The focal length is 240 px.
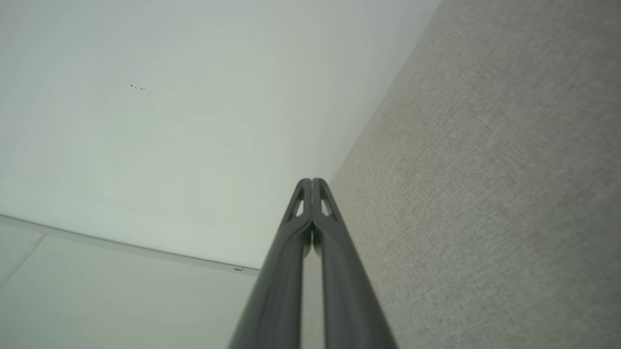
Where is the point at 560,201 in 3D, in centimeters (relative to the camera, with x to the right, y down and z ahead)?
(13.2, 1.5, 11.8)

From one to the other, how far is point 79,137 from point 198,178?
1.152 feet

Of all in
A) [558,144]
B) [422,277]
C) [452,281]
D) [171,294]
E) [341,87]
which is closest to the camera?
[558,144]

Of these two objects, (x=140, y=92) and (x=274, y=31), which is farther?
(x=140, y=92)

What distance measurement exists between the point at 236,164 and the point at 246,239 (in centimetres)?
37.4

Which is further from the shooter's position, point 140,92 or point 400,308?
point 140,92

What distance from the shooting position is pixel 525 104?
149mm

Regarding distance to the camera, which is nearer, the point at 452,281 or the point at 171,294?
the point at 452,281

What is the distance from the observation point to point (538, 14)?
15.5 centimetres

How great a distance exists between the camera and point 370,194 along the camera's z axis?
302mm

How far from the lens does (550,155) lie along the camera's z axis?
0.128 meters

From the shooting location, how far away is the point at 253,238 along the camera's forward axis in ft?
3.091

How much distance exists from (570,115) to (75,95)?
2.984ft

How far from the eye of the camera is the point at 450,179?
18.9 centimetres

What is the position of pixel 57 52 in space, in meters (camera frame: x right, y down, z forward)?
(-0.600, -0.287, 0.535)

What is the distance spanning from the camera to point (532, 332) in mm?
114

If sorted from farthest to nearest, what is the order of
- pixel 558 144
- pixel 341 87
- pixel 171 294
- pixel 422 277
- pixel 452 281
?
pixel 171 294, pixel 341 87, pixel 422 277, pixel 452 281, pixel 558 144

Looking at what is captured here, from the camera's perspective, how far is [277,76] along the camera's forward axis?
564 millimetres

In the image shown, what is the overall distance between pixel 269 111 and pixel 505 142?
536 millimetres

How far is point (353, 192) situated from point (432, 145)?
15.7cm

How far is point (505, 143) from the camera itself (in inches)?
6.10

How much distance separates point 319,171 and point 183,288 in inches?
29.88

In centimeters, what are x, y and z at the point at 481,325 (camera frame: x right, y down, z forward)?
(10.4, 9.3, 13.8)
